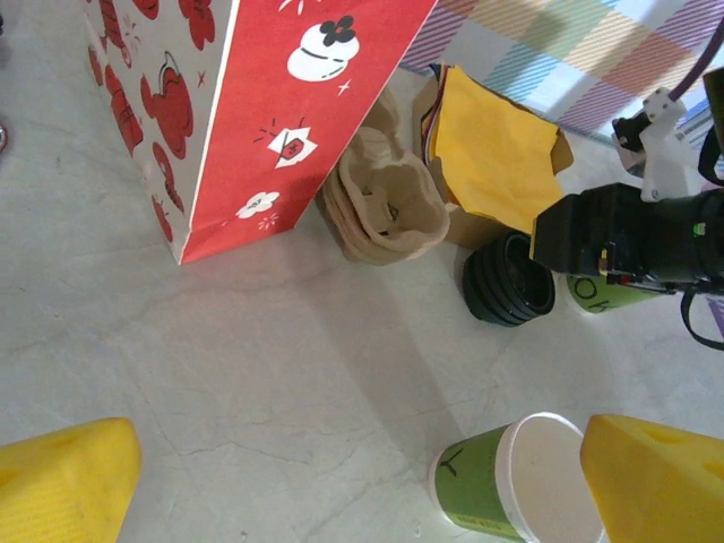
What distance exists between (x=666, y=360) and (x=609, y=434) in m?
0.628

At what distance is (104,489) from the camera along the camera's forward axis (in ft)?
0.269

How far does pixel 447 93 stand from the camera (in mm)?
507

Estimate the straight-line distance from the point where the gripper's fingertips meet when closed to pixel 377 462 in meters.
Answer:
0.288

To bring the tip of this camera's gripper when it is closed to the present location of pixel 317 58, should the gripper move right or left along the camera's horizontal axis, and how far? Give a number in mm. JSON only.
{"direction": "left", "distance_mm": 20}

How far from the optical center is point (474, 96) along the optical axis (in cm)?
53.1

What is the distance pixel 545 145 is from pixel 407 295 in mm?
321

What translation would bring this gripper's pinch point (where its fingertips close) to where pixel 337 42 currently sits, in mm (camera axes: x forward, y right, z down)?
(127, -10, -150)

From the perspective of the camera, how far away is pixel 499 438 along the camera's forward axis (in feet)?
0.979

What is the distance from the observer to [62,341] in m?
0.295

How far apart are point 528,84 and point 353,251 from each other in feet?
1.590

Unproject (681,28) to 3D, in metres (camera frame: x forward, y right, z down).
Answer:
(0.617, 0.457, -0.342)

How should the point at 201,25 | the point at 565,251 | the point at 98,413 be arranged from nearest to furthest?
the point at 201,25 < the point at 98,413 < the point at 565,251

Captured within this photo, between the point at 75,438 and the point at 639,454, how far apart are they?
100 millimetres

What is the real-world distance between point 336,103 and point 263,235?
15.8 cm

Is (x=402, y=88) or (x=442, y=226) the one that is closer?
(x=442, y=226)

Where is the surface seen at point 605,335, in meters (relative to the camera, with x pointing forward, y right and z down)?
(0.551, 0.313, 0.078)

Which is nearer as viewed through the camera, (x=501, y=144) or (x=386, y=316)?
(x=386, y=316)

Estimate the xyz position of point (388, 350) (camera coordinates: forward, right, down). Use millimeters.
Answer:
(404, 30, 70)

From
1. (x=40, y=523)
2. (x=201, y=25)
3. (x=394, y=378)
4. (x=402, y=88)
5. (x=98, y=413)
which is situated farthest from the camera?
(x=402, y=88)

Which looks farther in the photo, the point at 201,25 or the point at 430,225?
the point at 430,225

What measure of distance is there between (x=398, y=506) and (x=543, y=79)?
0.634 m

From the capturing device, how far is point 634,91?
71.2cm

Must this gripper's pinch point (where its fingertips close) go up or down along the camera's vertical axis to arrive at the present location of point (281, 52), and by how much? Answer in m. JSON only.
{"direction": "up", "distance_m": 0.138}

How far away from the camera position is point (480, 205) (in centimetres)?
46.2

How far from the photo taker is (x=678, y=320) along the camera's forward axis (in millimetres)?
641

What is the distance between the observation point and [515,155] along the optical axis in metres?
0.557
